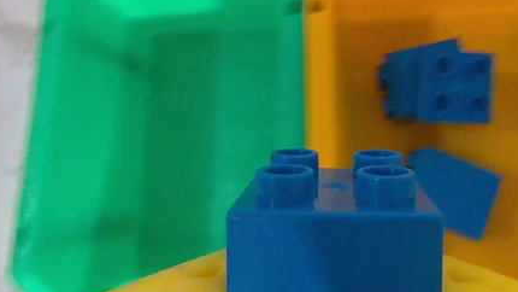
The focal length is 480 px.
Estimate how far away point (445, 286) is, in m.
0.07
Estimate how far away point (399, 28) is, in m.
0.27
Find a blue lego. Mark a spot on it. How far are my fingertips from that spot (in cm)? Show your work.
Where the fingertips would meet: pixel (334, 278), depth: about 9.3 cm
Blue lego: pixel (335, 266), depth: about 6.7 cm
Ahead = object depth - fingertip depth = 6.7 - 9.3 = -2.6 cm
Right of the fingertips: about 0.0 cm
Down from the fingertips: about -1.2 cm
Total distance = sqrt(ahead^2 + right^2 + down^2) = sqrt((-2.6)^2 + 0.0^2 + (-1.2)^2) = 2.9 cm
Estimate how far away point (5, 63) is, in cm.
29.8
